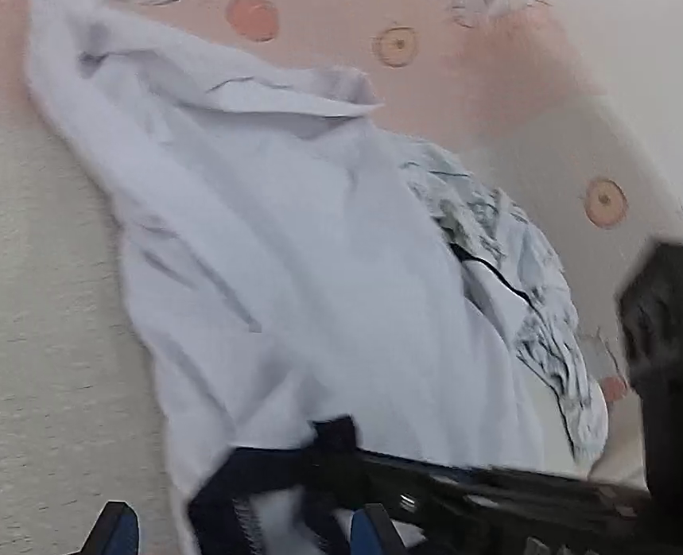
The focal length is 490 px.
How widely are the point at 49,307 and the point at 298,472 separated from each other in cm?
11.1

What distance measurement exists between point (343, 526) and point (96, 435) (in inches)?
3.62

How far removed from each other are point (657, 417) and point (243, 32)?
0.403 meters

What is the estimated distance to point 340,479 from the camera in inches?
5.59

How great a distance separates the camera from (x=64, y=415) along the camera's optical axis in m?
0.145

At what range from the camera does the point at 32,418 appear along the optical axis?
0.447ft

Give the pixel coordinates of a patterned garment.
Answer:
(528, 287)

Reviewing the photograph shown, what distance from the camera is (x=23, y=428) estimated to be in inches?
5.19

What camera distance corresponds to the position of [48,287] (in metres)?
0.165

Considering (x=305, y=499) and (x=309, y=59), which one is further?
(x=309, y=59)

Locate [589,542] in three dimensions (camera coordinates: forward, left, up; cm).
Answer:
(8.6, -5.8, -5.3)

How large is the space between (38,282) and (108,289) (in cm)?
3.0

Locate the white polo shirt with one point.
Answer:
(289,287)

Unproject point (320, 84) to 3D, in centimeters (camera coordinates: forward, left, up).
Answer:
(36.0, 1.0, 15.0)

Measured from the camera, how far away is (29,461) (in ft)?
0.419

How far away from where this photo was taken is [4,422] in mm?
128

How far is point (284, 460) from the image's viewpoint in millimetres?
147

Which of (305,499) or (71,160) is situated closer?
(305,499)

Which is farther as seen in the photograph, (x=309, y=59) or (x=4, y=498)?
(x=309, y=59)
